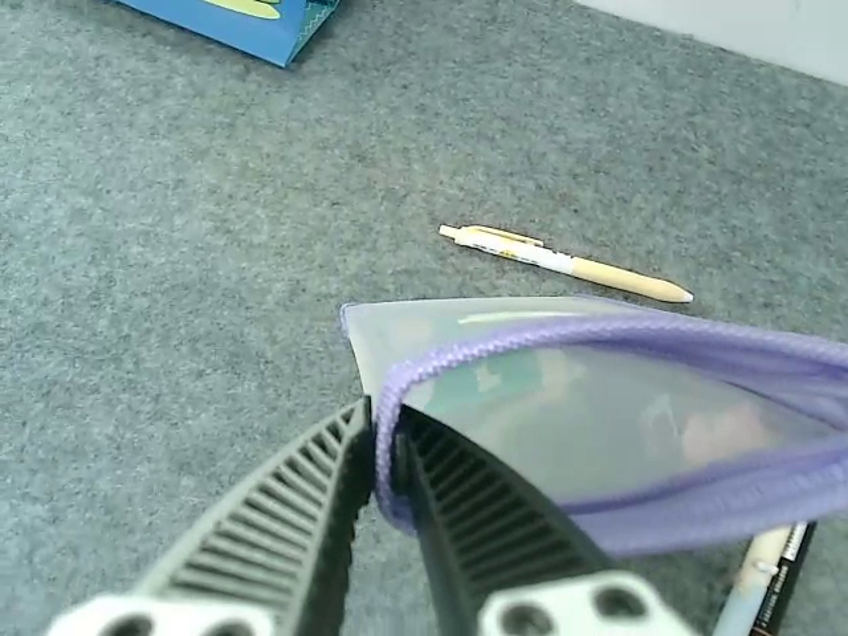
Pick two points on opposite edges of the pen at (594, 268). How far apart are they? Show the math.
True size ~ 14.4 cm
Endpoints: (442, 226), (692, 296)
Size in the image = sqrt((692 - 442)**2 + (296 - 226)**2) = 260 px
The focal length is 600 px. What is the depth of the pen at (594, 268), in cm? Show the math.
Depth = focal length * true size / size in the image = 600 * 14.4 / 260 = 33.2 cm
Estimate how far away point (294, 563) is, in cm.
8.5
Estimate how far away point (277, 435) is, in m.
0.29
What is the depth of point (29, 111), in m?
0.36
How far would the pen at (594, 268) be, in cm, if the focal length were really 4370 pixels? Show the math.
Depth = focal length * true size / size in the image = 4370 * 14.4 / 260 = 242.0 cm
